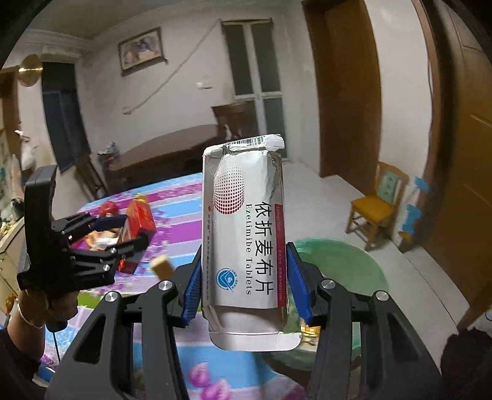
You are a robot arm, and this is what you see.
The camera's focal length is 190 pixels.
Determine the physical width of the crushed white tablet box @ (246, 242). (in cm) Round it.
5 centimeters.
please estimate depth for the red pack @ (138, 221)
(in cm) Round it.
19 centimeters.
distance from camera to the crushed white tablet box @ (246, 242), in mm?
106 millimeters.
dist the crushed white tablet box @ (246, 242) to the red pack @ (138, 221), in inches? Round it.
6 inches.
